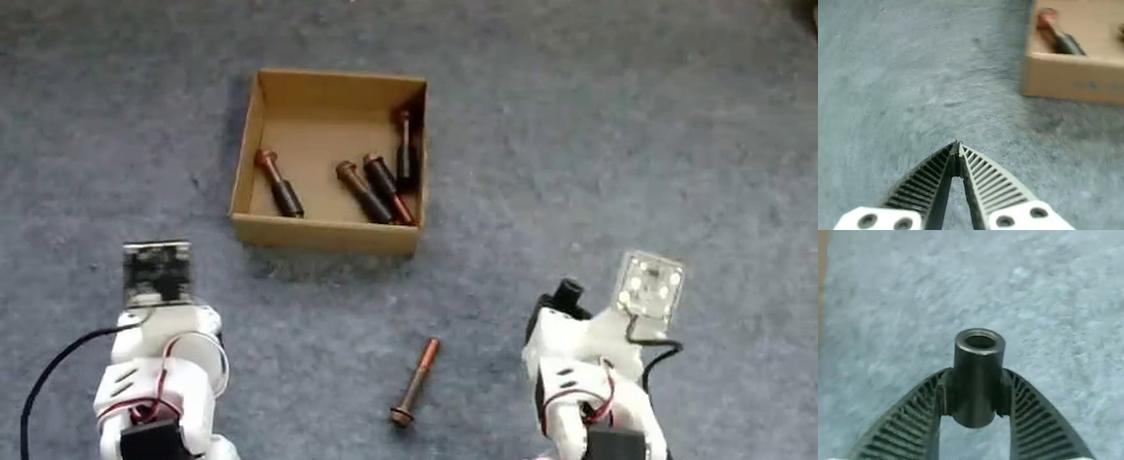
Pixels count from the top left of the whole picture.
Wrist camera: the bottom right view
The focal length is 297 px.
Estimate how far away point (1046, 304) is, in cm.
18.0
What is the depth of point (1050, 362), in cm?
16.7
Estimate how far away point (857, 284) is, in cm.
21.0
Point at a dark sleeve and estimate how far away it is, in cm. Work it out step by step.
Position in the image: (978, 375)
Endpoints: (972, 427), (976, 329)
Size in the image = √((976 − 972)² + (427 − 329)²) = 98 px
True size ≈ 3.9 cm
Depth = focal length × true size ÷ size in the image = 297 × 3.9 ÷ 98 = 11.8 cm
